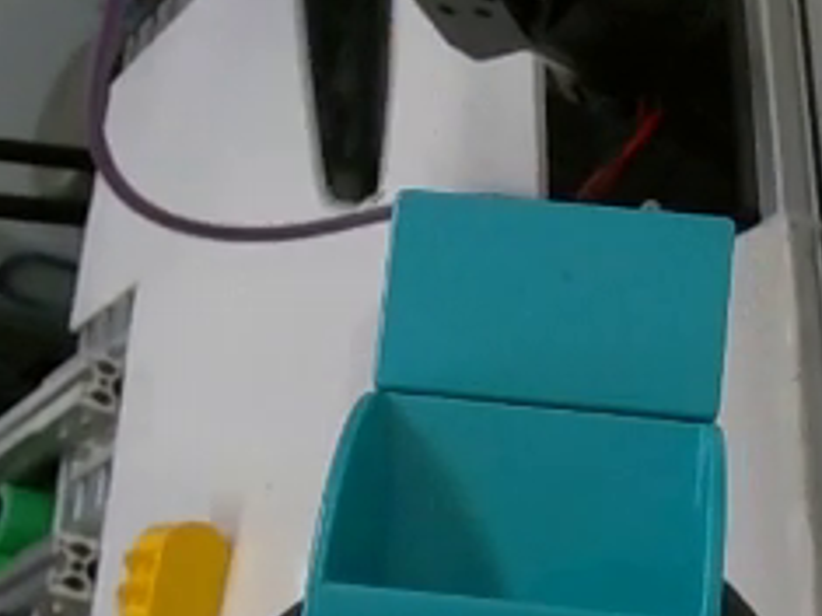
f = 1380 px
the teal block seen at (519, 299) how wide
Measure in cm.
Somewhere near 1.9 cm.

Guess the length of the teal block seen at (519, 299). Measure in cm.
3.1 cm or so.

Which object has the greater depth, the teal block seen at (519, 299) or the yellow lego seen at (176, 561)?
The yellow lego is more distant.

